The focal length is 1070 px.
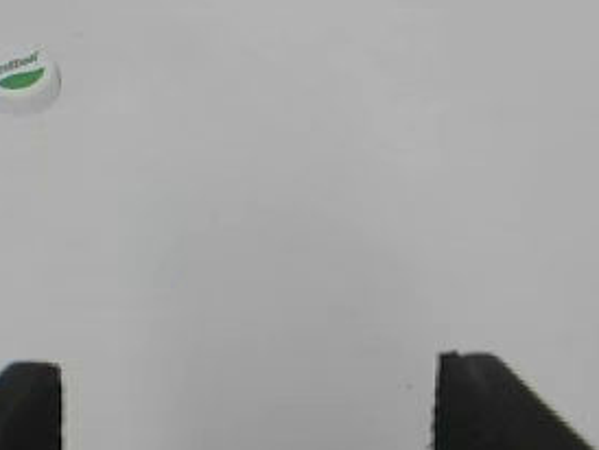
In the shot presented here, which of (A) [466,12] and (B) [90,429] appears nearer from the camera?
(B) [90,429]

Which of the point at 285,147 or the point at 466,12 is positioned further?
the point at 466,12

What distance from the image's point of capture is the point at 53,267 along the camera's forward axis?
407 mm

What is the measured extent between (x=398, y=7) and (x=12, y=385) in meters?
0.41

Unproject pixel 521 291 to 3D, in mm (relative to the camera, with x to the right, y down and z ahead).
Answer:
(84, 25, 411)

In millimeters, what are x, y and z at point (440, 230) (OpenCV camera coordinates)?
(56, 2, 425)

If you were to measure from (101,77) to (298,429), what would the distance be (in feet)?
0.60

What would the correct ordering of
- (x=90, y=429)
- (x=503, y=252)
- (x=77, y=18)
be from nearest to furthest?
(x=90, y=429) < (x=503, y=252) < (x=77, y=18)

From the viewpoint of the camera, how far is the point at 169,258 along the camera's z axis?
0.41 m

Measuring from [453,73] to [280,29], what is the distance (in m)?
0.08

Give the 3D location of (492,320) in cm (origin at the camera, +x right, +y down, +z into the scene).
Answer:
(7.2, 3.5, 40.3)

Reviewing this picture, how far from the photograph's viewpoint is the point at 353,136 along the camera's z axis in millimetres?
450

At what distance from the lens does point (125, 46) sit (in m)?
0.47

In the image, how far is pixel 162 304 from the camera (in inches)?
15.74

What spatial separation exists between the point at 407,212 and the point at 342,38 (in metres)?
0.10

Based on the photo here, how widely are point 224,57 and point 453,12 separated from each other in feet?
0.36

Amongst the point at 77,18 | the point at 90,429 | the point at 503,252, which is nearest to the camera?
the point at 90,429

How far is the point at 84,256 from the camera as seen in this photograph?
41.0cm

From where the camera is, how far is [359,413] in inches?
14.92

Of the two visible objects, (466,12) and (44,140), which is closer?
(44,140)

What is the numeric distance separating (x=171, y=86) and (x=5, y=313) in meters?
0.13

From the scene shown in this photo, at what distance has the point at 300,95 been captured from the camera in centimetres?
46.1

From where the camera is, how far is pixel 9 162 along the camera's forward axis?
43.4 cm
